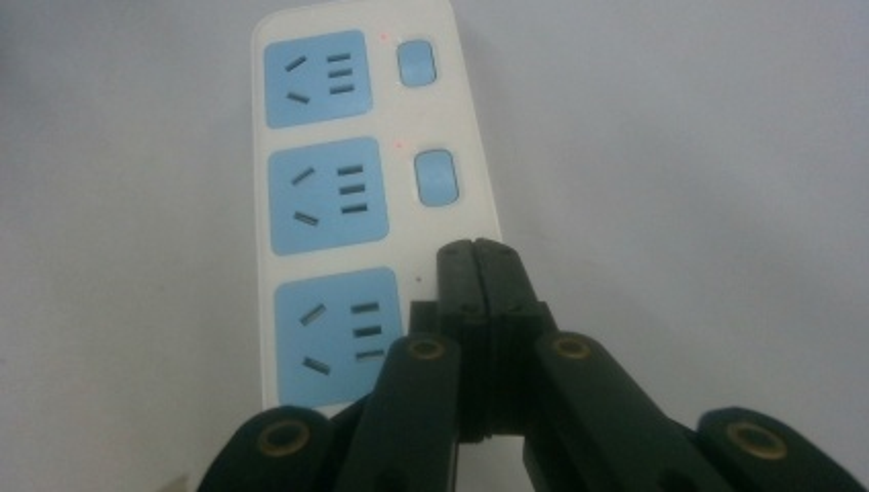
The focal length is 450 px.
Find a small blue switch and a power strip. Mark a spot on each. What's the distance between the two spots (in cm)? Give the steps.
Small blue switch: at (417, 70), depth ≈ 14.4 cm
Power strip: at (376, 189), depth ≈ 13.1 cm
Gap across the image ≈ 4.2 cm
Depth gap = 14.4 - 13.1 = 1.3 cm
Total distance = √(gap across the image² + depth gap²) = √(4.2² + 1.3²) = 4.4 cm
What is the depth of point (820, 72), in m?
0.17
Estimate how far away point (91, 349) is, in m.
0.15
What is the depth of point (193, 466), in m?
0.14
